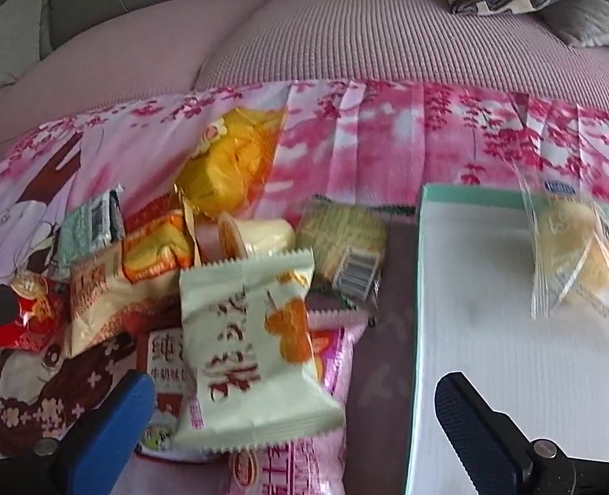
distance camera pixel (519, 342)
I need it in centimeters.
Answer: 15.6 centimetres
Pixel (137, 328) nearer to the lens than pixel (80, 446)?
Answer: No
How far apart are pixel (500, 324) and pixel (261, 214) in real space, point to point (centimeters)?
Answer: 16.0 centimetres
Give the 3D distance separating pixel (80, 446) and pixel (519, 342). I need it in centimeters.
Answer: 19.1 centimetres
Distance of pixel (477, 34) from the lens (centimeters)?
Answer: 33.8 centimetres
depth of pixel (454, 481)
I need it in centimeters.
Answer: 12.4 centimetres
